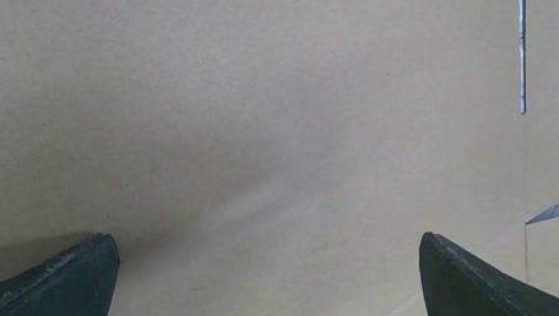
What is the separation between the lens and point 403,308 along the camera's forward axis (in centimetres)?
23.6

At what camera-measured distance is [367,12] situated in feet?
0.610

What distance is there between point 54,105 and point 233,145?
5.4 cm

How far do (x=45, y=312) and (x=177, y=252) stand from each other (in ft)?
0.211

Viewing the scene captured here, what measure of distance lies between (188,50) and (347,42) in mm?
59

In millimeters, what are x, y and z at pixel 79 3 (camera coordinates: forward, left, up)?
(136, 51, 39)

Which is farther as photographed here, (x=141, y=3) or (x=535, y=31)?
(x=535, y=31)

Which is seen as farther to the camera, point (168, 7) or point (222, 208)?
point (222, 208)

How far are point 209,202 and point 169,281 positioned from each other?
0.028 m

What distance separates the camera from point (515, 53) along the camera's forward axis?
23.6cm

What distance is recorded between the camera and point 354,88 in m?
0.191

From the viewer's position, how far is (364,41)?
7.42 inches

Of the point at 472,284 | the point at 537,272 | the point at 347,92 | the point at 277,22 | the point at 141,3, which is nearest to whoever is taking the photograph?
the point at 472,284

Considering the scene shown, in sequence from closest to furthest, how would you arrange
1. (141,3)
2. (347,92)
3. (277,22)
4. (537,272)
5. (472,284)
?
1. (472,284)
2. (141,3)
3. (277,22)
4. (347,92)
5. (537,272)

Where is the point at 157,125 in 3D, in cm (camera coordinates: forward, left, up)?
(15.5, 3.5, 0.9)

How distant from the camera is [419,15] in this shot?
20.0cm

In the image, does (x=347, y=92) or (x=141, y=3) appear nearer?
(x=141, y=3)

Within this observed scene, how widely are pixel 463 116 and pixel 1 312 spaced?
19.2 centimetres

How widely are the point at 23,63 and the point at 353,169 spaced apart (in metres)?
0.116

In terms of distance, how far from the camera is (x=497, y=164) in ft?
0.814

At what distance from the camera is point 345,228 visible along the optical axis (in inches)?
8.04

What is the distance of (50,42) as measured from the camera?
0.443 ft

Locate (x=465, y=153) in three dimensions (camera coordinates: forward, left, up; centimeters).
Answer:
(23.3, -8.2, 0.2)
